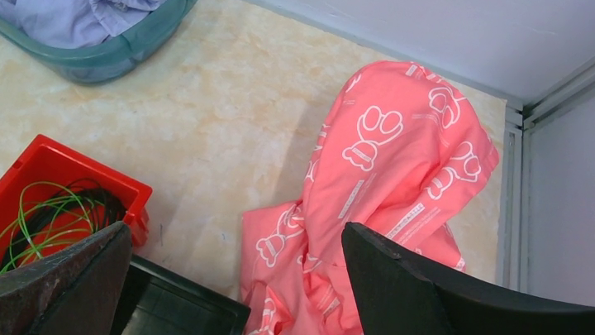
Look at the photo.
Along the approach axis only, how far from the fingertips to the lavender cloth at (69,12)? I need it in centimetres. No need to be exact. Answer in JSON.
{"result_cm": 33}
Would the red box at (49,161) remain out ahead of the end effector after it moves 6 cm forward? Answer in JSON.
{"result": true}
Side of the red box at (49,161) with respect to the end effector: left or right? Answer in JSON.
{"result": "left"}
Estimate the left/right move needed to align the gripper with the lavender cloth at (69,12). I need it in centimetres. No need to be exact. Answer in JSON. Positive means left.
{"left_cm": 20}
